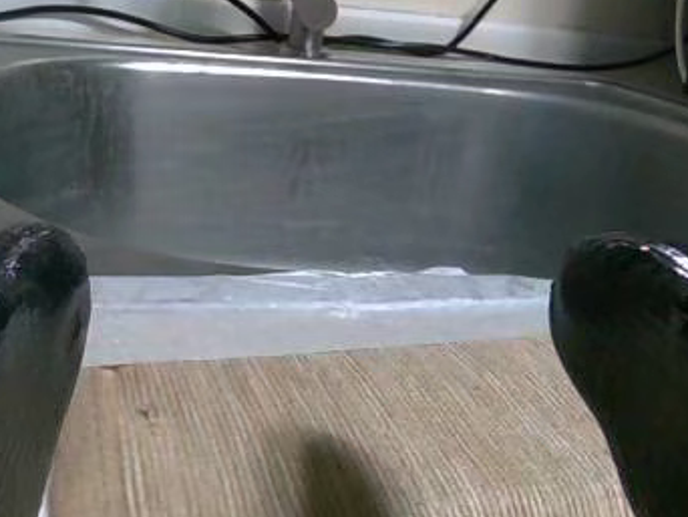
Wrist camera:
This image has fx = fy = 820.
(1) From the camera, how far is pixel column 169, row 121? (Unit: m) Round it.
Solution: About 0.57m
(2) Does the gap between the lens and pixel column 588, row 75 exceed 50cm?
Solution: Yes
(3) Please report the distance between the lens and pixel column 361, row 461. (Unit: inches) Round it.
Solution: About 6in
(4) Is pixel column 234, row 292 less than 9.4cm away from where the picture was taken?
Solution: No
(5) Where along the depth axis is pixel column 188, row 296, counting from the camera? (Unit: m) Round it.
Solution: About 0.19m
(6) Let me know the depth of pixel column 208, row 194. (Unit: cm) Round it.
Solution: About 60cm
